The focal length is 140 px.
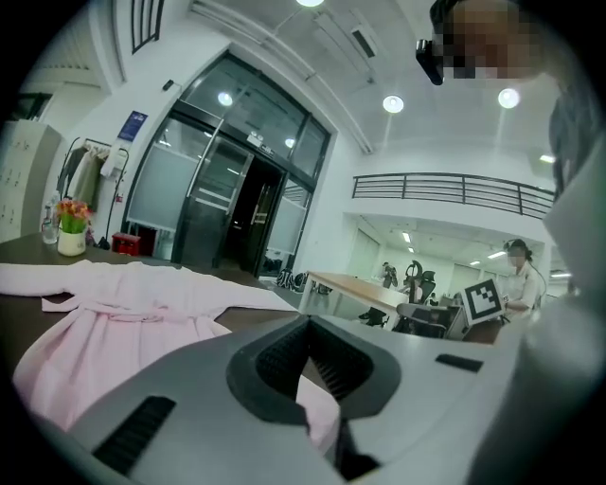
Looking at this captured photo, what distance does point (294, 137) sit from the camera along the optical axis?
9.896ft

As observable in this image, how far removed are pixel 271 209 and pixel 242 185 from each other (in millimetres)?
781

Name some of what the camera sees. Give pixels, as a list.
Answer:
- robe (124,322)

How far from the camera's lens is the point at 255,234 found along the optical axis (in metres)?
3.128

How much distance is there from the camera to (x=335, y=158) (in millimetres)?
3579

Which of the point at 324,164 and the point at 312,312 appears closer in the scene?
the point at 312,312

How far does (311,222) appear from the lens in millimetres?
3478

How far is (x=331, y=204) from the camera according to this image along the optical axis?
12.456 ft

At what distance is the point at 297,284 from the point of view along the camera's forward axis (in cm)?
308.9

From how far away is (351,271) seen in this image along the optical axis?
5.398 meters

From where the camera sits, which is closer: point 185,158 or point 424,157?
point 185,158

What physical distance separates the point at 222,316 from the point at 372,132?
5.362 meters

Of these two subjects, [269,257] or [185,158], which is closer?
[185,158]

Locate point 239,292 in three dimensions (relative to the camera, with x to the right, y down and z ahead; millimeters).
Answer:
(-261, 187, 520)

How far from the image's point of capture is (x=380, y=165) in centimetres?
378.5

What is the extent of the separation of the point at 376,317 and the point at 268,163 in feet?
11.286

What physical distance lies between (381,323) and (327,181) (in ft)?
11.017

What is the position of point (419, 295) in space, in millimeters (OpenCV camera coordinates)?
(2030, 894, 2077)
